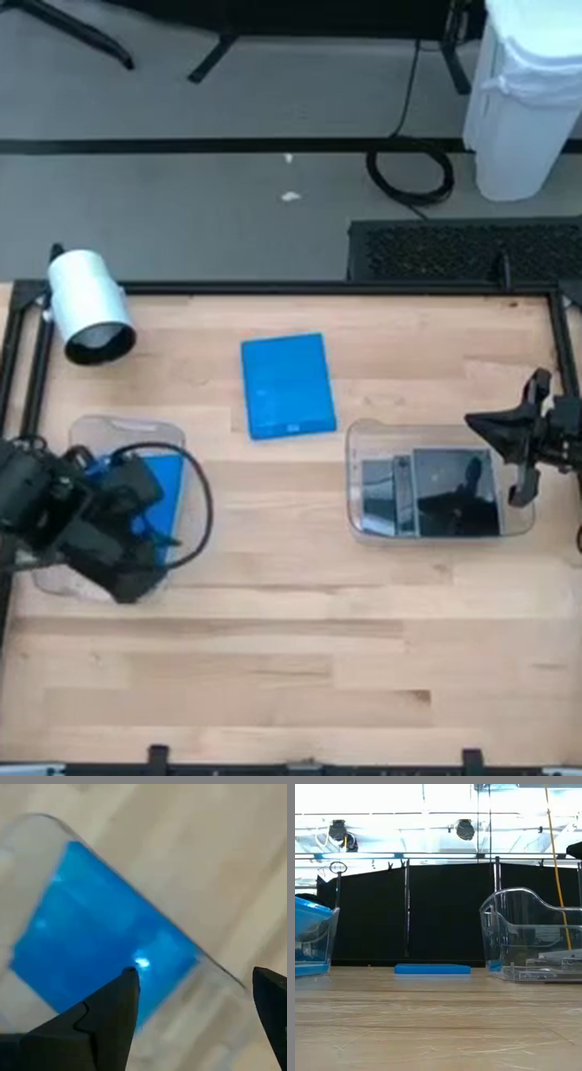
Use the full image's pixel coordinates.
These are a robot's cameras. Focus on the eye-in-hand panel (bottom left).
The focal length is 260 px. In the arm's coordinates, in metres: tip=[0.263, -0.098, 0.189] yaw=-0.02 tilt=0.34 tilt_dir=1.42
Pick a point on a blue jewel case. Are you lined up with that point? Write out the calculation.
Blue jewel case: at (100, 947)
Where the gripper would land: (172, 943)
Error right in the picture ≈ -0.087 m
Error up in the picture ≈ -0.005 m
Picture right, in the arm's axes = (cos(yaw), sin(yaw)) = (cos(-0.02), sin(-0.02)) = (1.000, -0.020)
Picture up, in the arm's axes = (-sin(yaw), cos(yaw)) = (0.020, 1.000)
Move = error right * picture right + error up * picture up = -0.087 * (1.000, -0.020) + (-0.005) * (0.020, 1.000) = (-0.087, -0.003) m
Goal = tip + move = (0.263, -0.098) + (-0.087, -0.003) = (0.176, -0.101) m
Length of the move = sqrt((-0.087)^2 + (-0.003)^2) = 0.087 m
Lined up (within 0.02 m)? 0.087 >= 0.02, so no
